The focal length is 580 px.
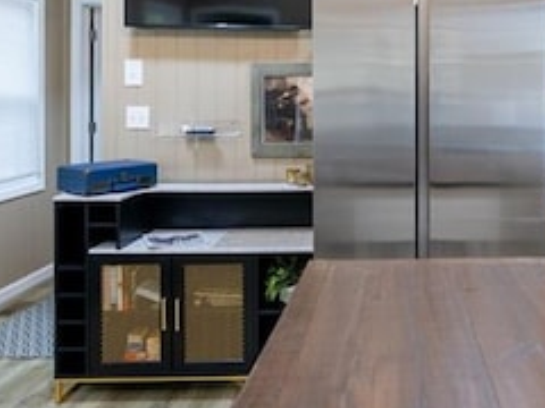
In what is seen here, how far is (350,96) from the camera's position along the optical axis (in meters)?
2.49

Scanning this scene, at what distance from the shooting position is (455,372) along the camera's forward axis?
0.99 metres

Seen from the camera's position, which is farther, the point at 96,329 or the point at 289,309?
the point at 96,329

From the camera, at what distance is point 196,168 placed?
11.1 ft

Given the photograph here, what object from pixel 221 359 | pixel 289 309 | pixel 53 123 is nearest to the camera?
pixel 289 309

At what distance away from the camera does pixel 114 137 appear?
135 inches

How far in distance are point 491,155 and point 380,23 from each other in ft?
2.47

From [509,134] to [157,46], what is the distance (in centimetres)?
196

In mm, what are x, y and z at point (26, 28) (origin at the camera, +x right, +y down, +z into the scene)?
(-1690, -1307, 4621)

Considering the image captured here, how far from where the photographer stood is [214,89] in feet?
10.8

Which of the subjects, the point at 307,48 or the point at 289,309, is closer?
the point at 289,309

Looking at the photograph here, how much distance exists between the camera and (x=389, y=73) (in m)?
2.43

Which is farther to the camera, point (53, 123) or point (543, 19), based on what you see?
point (53, 123)

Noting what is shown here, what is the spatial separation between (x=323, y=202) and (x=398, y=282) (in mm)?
1147

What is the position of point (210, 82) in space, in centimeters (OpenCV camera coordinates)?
(-31, -68, 330)

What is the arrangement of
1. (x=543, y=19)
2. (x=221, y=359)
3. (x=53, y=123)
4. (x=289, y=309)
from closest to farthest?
(x=289, y=309) < (x=543, y=19) < (x=221, y=359) < (x=53, y=123)

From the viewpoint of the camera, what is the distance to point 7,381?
349cm

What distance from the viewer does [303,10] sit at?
300 cm

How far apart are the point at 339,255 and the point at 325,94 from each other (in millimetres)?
704

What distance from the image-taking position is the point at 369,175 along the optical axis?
2.54 metres

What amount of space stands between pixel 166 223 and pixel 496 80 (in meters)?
1.95

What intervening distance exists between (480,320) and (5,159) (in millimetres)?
4078

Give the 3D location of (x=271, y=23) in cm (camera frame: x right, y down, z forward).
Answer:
(0, -95, 305)
